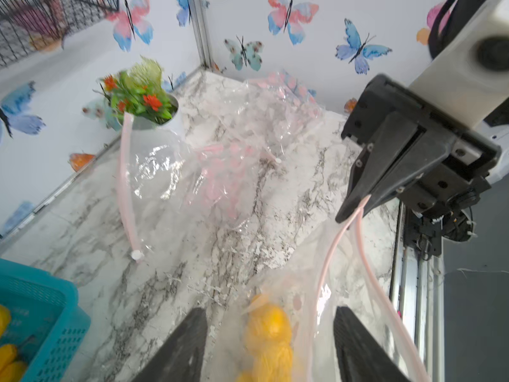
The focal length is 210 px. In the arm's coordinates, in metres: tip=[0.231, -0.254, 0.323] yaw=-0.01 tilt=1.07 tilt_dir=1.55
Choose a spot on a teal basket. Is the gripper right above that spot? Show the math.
Teal basket: pixel (64, 321)
Spot straight below the gripper: (260, 343)
Offset right in the picture ~ -0.248 m
Offset up in the picture ~ 0.018 m
Picture right, in the arm's axes = (cos(yaw), sin(yaw)) = (cos(-0.01), sin(-0.01)) = (1.000, -0.010)
Picture up, in the arm's axes = (-sin(yaw), cos(yaw)) = (0.010, 1.000)
Move = offset right * picture right + offset up * picture up = -0.248 * (1.000, -0.010) + 0.018 * (0.010, 1.000) = (-0.248, 0.020) m
Target = tip + move = (0.231, -0.254) + (-0.248, 0.020) = (-0.017, -0.234) m
Length of the move = sqrt((-0.248)**2 + 0.020**2) = 0.249 m
Lined up (within 0.02 m)? 0.249 >= 0.02, so no
